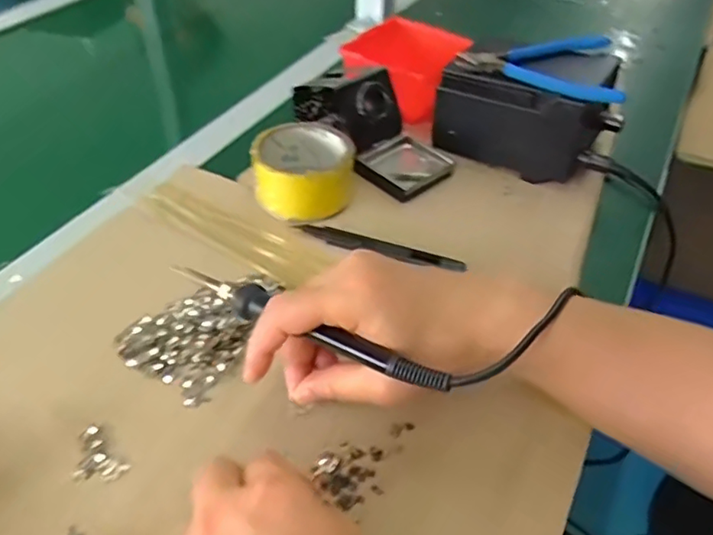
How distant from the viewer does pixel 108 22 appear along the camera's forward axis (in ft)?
3.56

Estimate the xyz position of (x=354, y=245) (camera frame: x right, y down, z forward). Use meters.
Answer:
(-0.002, -0.018, 0.475)

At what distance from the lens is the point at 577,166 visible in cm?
52.8

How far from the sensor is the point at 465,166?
1.874 ft

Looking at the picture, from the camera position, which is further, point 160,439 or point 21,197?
point 21,197

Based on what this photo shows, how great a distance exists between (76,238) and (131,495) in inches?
9.21

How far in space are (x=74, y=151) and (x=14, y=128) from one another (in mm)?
113

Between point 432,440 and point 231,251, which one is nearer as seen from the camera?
point 432,440

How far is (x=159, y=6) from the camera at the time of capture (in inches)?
41.19

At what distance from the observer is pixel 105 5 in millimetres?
1064

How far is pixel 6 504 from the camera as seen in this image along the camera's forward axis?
12.67 inches

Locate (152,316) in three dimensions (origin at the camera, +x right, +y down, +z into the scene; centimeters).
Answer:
(-14.6, 3.5, 41.6)

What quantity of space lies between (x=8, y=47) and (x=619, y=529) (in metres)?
1.41

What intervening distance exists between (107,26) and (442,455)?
41.80 inches

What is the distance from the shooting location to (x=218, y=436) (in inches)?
13.97

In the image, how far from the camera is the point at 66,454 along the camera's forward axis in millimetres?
343

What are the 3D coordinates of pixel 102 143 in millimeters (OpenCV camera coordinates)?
(-525, -256, 1197)

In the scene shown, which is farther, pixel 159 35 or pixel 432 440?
pixel 159 35

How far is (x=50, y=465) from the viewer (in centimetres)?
33.9

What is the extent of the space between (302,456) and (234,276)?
0.539ft

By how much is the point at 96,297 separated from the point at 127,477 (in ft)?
0.50

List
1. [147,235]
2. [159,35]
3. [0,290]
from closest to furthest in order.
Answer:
[0,290] → [147,235] → [159,35]

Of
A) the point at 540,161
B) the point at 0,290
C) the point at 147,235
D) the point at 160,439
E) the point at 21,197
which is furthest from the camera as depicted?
the point at 21,197
